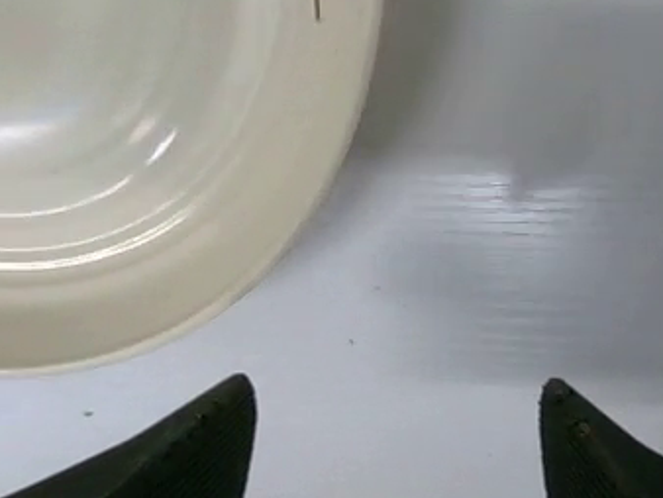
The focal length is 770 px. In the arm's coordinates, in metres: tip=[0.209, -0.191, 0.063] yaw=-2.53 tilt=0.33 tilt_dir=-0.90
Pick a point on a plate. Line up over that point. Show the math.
Plate: pixel (79, 53)
Spot straight below the gripper: (408, 262)
Error right in the picture ≈ -0.071 m
Error up in the picture ≈ 0.052 m
Picture right, in the arm's axes = (cos(yaw), sin(yaw)) = (cos(-2.53), sin(-2.53)) = (-0.819, -0.574)
Picture up, in the arm's axes = (-sin(yaw), cos(yaw)) = (0.574, -0.819)
Move = error right × picture right + error up × picture up = -0.071 × (-0.819, -0.574) + 0.052 × (0.574, -0.819) = (0.088, -0.002) m
Target = tip + move = (0.209, -0.191) + (0.088, -0.002) = (0.297, -0.193) m
Distance to move = √(0.088² + (-0.002)²) = 0.088 m
Lined up already (within 0.02 m)? 0.088 ≥ 0.02, so no
